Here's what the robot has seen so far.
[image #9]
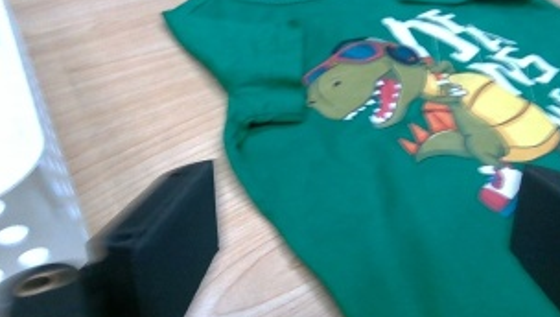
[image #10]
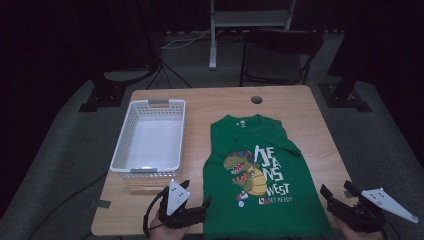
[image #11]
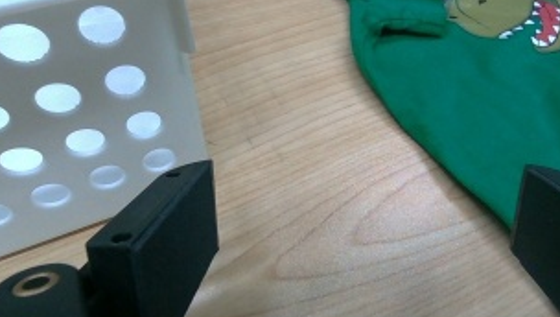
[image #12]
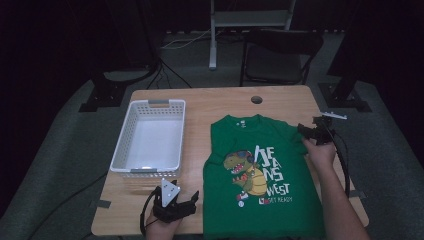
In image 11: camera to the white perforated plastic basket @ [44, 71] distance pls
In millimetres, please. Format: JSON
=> {"answer_mm": 91}
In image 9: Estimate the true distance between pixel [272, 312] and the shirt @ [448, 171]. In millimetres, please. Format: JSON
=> {"answer_mm": 126}
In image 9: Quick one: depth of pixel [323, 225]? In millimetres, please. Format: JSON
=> {"answer_mm": 203}
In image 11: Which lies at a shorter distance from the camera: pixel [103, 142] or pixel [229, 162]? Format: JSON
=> {"answer": "pixel [103, 142]"}
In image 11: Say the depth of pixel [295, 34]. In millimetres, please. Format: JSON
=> {"answer_mm": 207}
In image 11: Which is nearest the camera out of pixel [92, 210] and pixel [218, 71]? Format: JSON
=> {"answer": "pixel [92, 210]"}
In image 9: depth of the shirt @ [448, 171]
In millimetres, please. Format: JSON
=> {"answer_mm": 223}
